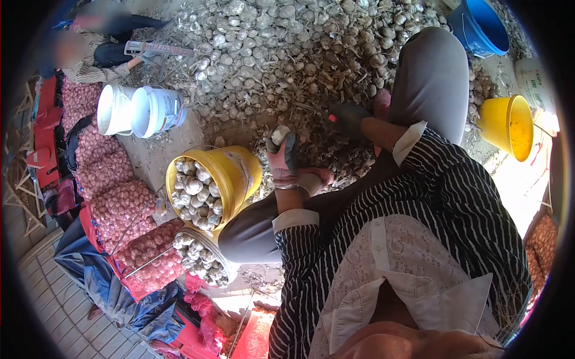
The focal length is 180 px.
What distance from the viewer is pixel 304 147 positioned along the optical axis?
2.283ft

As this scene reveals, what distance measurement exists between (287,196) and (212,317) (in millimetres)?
2131

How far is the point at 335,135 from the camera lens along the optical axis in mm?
639

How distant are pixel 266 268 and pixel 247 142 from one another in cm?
78.6

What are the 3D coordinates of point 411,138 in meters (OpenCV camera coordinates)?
(0.235, -0.072, 0.273)

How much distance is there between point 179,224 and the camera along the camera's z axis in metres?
0.933

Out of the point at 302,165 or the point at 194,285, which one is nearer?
the point at 302,165

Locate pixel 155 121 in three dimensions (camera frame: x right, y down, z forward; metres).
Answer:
(-0.595, -0.260, 0.671)

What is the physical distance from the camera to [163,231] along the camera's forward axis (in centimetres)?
81.4

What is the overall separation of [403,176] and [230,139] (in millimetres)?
747

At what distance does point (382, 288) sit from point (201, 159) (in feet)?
1.794

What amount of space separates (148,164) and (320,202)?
1.313m

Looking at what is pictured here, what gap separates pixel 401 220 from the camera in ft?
0.829

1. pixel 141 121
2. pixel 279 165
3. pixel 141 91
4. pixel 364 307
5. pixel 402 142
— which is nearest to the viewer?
pixel 364 307

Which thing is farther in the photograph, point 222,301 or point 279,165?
point 222,301

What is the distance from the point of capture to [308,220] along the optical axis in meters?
0.427

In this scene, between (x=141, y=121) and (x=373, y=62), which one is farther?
(x=141, y=121)

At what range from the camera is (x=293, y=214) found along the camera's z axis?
42.3 cm

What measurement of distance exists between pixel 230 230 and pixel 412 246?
0.440 meters

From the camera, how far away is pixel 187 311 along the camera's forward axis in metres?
2.072

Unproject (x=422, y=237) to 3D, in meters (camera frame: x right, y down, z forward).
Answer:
(0.184, 0.080, 0.184)

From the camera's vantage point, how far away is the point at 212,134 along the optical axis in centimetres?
85.3

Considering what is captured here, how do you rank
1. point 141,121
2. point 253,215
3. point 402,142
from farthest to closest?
1. point 141,121
2. point 253,215
3. point 402,142
